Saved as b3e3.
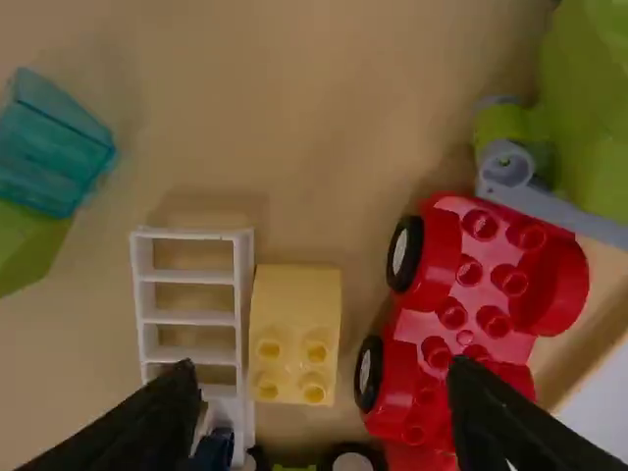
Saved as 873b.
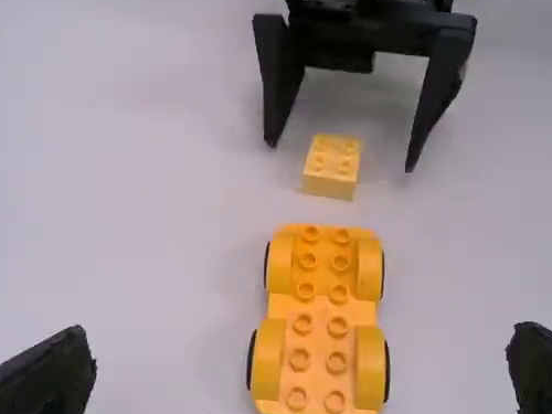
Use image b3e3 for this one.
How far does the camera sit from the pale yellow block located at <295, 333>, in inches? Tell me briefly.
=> Estimated at 5.3 in.
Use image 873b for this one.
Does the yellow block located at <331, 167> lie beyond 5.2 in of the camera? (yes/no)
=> Yes.
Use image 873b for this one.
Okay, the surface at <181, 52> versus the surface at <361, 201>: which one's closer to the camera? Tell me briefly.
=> The surface at <361, 201>, by the look of it.
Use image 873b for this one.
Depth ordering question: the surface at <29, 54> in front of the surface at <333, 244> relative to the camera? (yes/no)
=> No.
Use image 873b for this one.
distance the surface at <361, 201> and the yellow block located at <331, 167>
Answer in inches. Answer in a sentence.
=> They're about 1.1 in apart.
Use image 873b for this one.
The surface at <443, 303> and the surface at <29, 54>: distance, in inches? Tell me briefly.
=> Looks like 15.0 in.
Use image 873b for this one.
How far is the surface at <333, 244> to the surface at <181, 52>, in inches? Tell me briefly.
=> Around 9.3 in, point to point.
